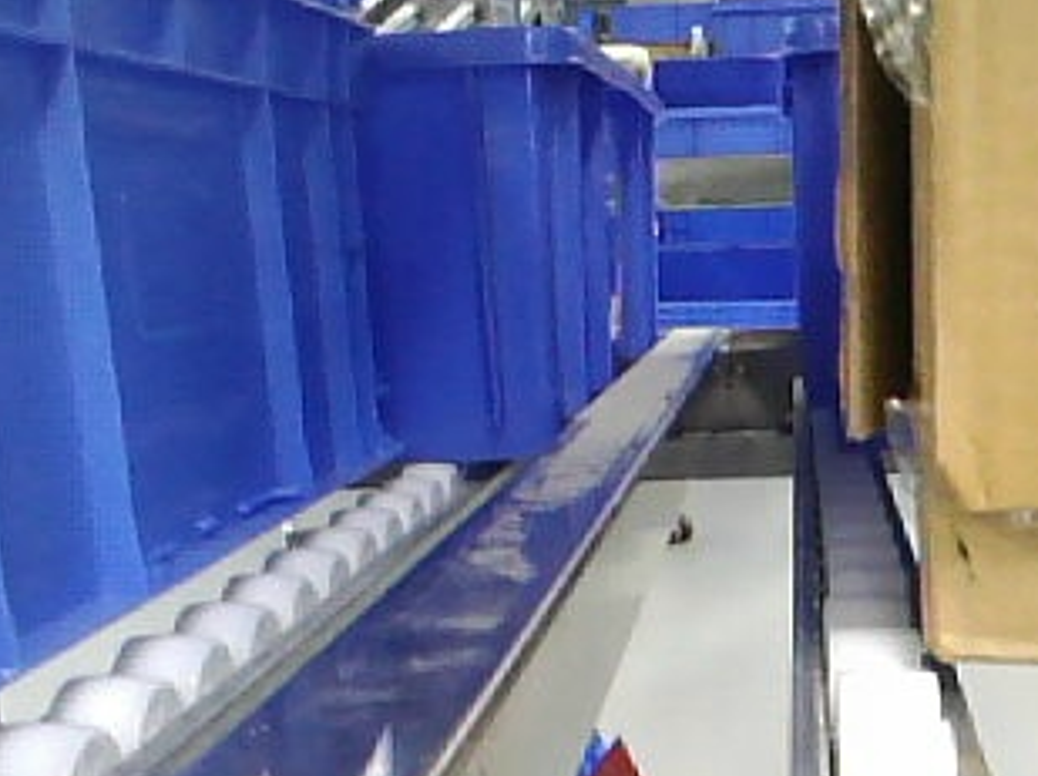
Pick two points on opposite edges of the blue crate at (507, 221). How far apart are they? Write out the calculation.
Real span ≈ 16.9 cm
Edges: (507, 28), (507, 455)
Span in pixels = 455 - 28 = 427 px
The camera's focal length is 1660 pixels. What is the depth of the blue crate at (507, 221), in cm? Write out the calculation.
Depth = focal length · real span / span in pixels = 1660 · 16.9 / 427 = 65.7 cm
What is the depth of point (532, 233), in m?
0.674
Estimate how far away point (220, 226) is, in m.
0.479
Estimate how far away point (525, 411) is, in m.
0.690
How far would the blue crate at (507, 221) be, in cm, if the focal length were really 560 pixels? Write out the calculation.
Depth = focal length · real span / span in pixels = 560 · 16.9 / 427 = 22.2 cm
